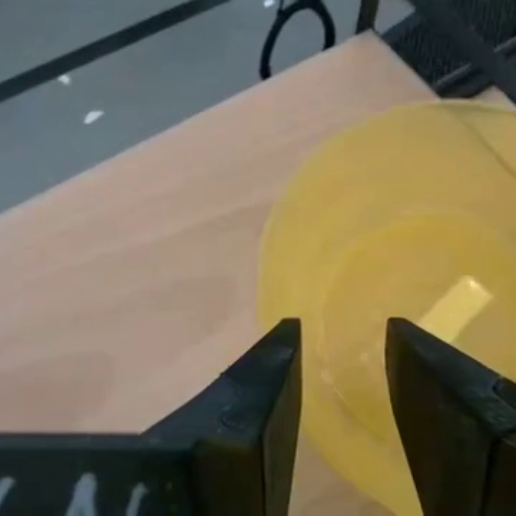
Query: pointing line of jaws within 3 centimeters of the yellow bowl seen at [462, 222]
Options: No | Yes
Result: No
